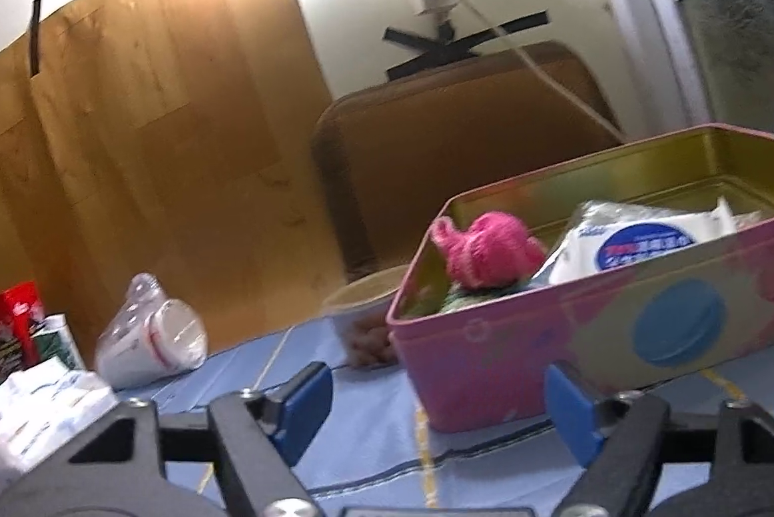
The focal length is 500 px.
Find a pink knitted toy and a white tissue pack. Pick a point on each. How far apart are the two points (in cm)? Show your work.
Pink knitted toy: pixel (483, 251), depth ≈ 34.8 cm
White tissue pack: pixel (29, 417), depth ≈ 32.2 cm
Difference in the image plane ≈ 43.5 cm
Depth difference = 34.8 - 32.2 = 2.6 cm
Total distance = √(difference in the image plane² + depth difference²) = √(43.5² + 2.6²) = 43.6 cm
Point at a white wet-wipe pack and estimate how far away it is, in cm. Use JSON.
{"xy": [637, 239], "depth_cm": 27.9}
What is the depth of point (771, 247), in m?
0.201
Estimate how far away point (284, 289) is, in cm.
63.6
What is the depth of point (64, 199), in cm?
56.7
